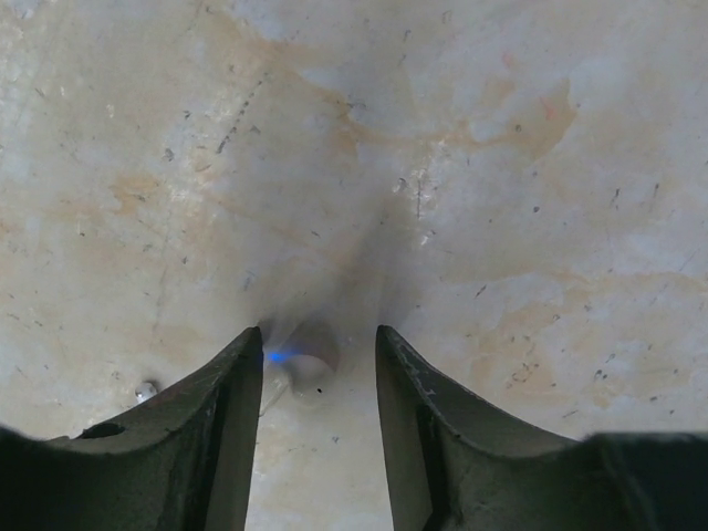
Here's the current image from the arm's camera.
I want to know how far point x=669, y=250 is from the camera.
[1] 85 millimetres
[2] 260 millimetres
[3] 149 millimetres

3

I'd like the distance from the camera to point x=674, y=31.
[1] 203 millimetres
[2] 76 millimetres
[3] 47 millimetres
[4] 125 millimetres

4

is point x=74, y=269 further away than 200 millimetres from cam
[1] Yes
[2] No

2

